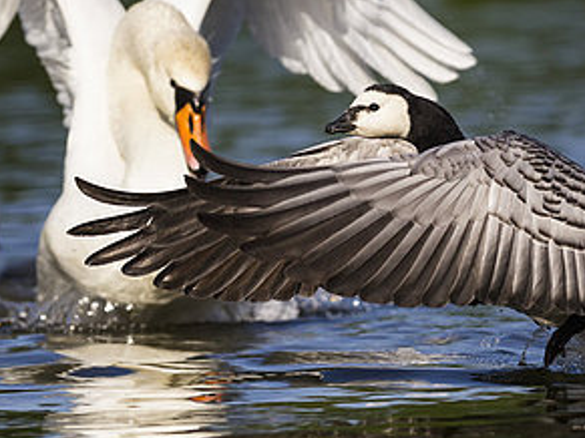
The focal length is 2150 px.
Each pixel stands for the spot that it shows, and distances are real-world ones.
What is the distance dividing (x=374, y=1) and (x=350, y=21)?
0.67 feet

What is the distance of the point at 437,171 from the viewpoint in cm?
832

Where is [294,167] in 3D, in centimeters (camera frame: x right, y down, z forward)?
(1, -20, 841)

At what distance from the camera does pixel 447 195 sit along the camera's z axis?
8306 millimetres

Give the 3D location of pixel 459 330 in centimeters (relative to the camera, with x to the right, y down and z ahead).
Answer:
(88, 59, 1139)

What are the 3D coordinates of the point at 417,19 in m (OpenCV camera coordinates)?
(0.78, -1.25, 13.52)

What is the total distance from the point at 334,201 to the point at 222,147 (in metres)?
9.40

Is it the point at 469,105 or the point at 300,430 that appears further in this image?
the point at 469,105

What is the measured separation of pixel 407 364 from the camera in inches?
407

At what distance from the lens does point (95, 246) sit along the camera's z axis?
11.7 m

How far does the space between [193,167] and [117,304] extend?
1.13 meters

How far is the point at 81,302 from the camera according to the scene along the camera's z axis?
12.2 metres

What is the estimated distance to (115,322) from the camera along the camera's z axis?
12124 mm

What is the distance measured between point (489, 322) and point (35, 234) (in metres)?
5.40

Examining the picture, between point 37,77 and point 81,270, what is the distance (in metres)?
11.2

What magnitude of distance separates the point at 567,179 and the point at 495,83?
11.7 metres

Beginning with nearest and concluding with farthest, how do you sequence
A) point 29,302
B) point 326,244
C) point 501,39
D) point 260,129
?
point 326,244 → point 29,302 → point 260,129 → point 501,39

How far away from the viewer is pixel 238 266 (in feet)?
29.2

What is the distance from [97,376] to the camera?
406 inches

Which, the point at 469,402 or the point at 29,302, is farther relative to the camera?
the point at 29,302

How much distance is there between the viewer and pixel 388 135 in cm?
942

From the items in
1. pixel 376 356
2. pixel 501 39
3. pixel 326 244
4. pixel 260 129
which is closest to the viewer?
pixel 326 244
